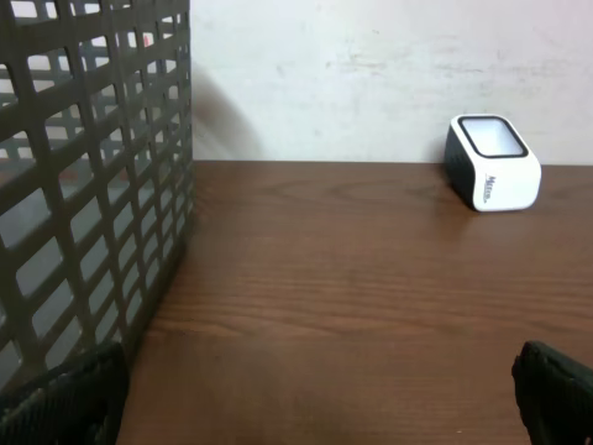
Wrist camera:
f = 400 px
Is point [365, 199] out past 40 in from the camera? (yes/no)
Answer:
no
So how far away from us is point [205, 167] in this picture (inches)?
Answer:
24.0 in
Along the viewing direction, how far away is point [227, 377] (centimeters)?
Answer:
29.3 cm
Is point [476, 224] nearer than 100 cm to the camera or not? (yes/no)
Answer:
yes
